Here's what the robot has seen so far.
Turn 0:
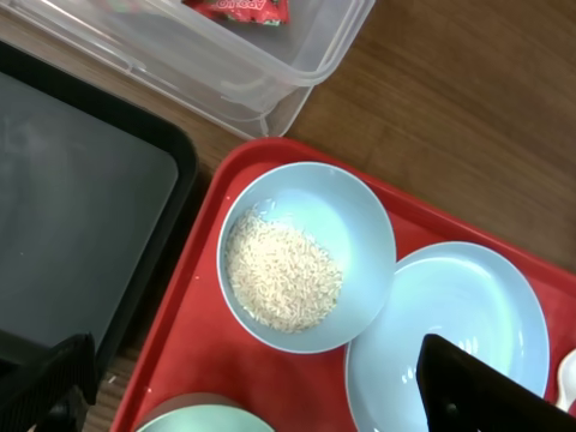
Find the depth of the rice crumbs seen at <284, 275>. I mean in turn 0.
0.279 m

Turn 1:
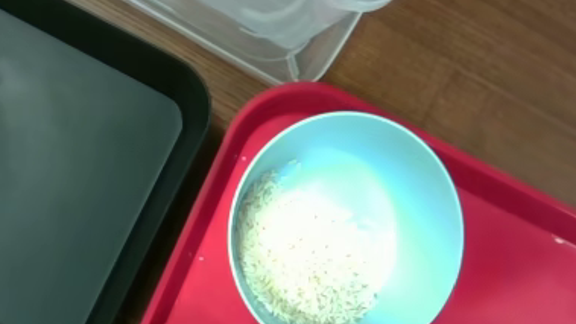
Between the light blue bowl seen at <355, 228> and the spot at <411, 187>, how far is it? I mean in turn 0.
0.072 m

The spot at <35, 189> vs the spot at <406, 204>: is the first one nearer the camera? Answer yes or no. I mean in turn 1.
yes

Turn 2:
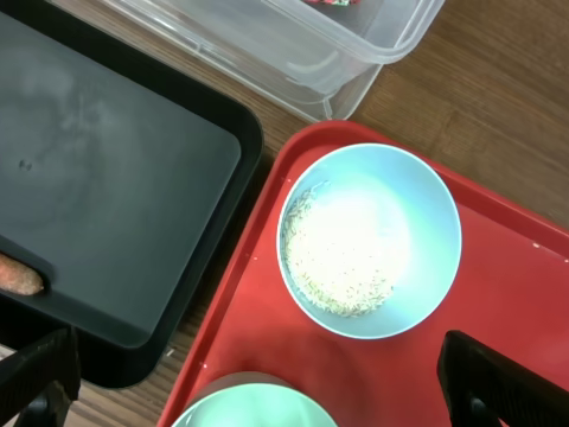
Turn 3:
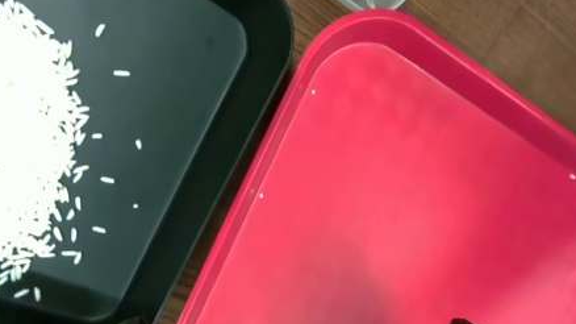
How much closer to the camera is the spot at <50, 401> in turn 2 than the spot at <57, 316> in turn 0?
0.159 m

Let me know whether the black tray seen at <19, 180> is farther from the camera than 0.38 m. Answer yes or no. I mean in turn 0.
no

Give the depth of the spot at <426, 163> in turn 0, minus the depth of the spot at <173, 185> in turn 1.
0.086 m

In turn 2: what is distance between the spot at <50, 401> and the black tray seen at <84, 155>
0.202 m

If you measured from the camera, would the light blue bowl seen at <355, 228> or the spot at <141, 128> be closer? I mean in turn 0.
the spot at <141, 128>

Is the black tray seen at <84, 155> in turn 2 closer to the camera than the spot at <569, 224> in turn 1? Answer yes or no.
yes

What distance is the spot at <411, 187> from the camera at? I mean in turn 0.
0.324 m

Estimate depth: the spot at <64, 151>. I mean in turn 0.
0.243 m

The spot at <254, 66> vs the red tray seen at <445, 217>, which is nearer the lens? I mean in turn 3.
the spot at <254, 66>

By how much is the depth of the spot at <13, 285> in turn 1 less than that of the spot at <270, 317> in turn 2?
0.038 m

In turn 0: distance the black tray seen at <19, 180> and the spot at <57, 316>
0.090 m

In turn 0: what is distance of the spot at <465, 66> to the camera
0.345 m

